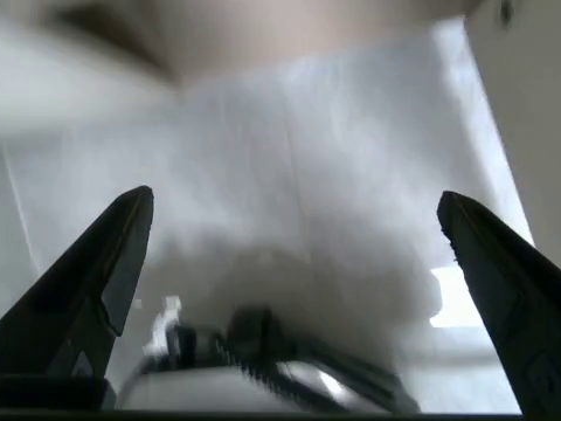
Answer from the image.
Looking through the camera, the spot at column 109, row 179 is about 68.6 cm away.
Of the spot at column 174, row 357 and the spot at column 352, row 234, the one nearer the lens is the spot at column 174, row 357.
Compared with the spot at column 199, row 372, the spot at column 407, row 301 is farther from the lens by 19.1 cm.
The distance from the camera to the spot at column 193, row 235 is 67.6 cm.
